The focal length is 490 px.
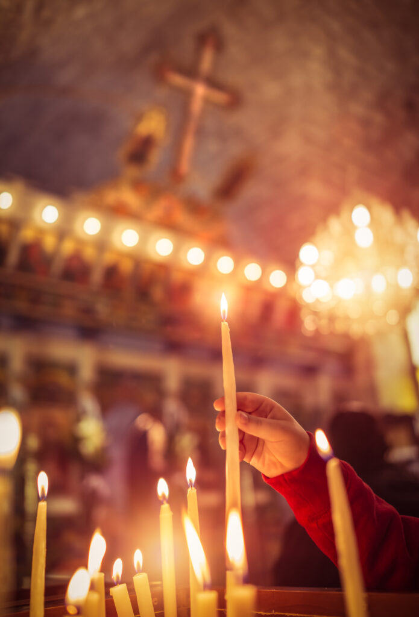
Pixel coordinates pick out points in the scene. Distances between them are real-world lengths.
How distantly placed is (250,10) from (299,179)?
2400 millimetres

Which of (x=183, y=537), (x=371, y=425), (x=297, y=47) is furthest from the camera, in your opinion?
(x=297, y=47)

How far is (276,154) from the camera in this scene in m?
7.06

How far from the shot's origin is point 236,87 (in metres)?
6.35

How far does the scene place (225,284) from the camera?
6547 millimetres

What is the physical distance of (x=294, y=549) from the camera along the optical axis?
2.09 meters

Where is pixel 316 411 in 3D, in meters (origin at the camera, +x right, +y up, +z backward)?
(1.69, -1.62, -7.64)

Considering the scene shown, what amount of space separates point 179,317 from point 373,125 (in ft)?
11.5

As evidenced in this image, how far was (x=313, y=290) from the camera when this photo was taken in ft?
15.3

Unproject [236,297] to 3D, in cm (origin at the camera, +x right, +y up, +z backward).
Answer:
(37, 15, -677)

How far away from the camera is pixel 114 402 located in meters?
5.73

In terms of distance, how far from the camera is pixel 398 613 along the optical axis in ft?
2.29

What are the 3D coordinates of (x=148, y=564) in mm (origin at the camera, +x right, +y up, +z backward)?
(-342, -1435, -2729)

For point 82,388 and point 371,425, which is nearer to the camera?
point 371,425

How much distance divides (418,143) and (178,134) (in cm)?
312

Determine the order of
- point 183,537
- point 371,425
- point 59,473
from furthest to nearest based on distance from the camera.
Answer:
point 59,473 → point 183,537 → point 371,425

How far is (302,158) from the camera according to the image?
7027mm

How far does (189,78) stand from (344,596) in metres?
6.16

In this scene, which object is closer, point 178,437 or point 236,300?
point 178,437

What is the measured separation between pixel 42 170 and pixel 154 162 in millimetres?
1452

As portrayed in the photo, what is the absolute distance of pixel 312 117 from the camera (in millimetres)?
6504

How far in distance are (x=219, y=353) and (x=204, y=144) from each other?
9.86 ft

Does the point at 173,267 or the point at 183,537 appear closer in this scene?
the point at 183,537
